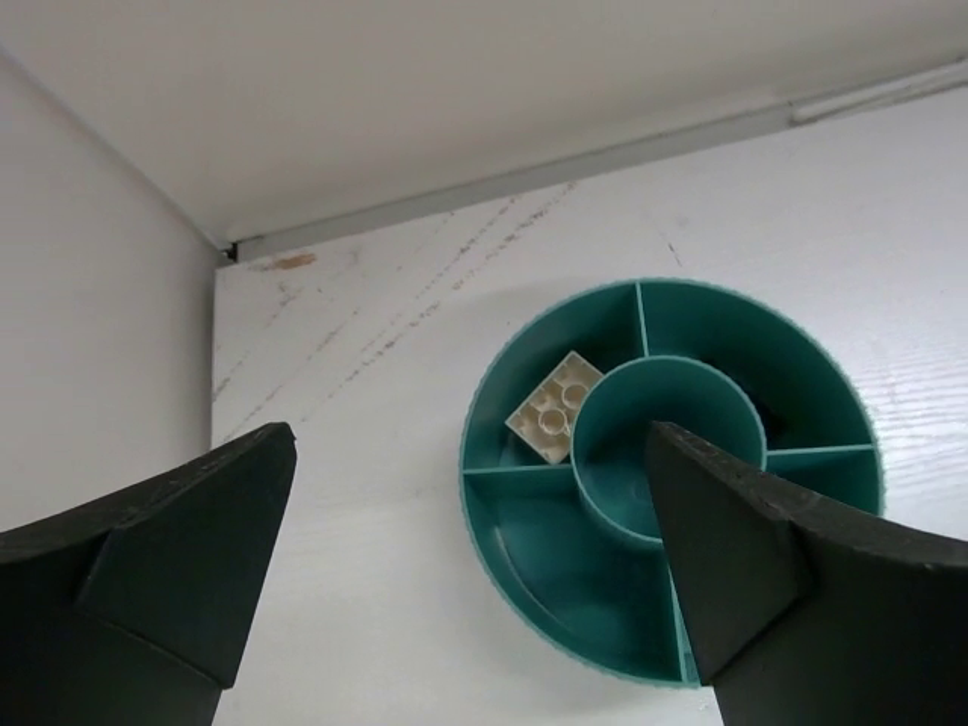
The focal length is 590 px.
Q1. the teal divided bowl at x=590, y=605 less than 0.1 m from the end effector fingertips
A: No
B: Yes
A1. A

